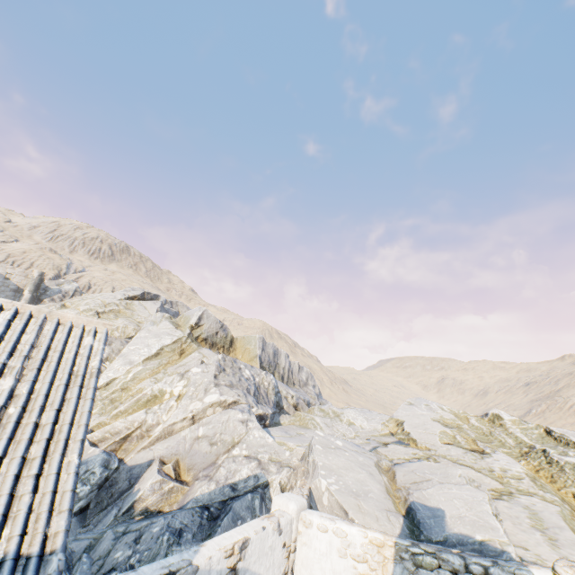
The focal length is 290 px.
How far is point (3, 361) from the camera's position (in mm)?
3879

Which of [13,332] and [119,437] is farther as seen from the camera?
[119,437]

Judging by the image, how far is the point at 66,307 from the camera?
101 feet

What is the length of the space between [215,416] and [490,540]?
1113 centimetres

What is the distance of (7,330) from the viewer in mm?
4238

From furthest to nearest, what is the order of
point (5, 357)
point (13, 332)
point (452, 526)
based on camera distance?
point (452, 526) → point (13, 332) → point (5, 357)

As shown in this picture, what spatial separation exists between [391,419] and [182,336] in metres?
17.9

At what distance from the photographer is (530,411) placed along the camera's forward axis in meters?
65.6

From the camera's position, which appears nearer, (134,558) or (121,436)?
(134,558)

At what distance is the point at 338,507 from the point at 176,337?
20.5 m

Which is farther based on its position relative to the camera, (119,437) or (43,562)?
(119,437)

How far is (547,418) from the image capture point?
58562 millimetres

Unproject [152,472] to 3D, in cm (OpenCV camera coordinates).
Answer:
(-545, 745, 1159)

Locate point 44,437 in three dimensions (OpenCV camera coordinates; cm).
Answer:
(-300, 186, 355)

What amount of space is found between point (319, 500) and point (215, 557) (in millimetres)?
5154

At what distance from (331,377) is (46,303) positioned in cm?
6298

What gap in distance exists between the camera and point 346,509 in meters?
8.12

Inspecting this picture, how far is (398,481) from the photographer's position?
9.81 metres

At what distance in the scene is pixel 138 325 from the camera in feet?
97.3

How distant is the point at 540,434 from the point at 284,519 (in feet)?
43.7

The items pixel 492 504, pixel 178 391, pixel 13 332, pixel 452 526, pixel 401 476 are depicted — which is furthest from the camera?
pixel 178 391

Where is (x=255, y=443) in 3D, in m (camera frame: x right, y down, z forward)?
(-1.34, 6.54, 12.07)

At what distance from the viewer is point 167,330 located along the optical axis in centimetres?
2623
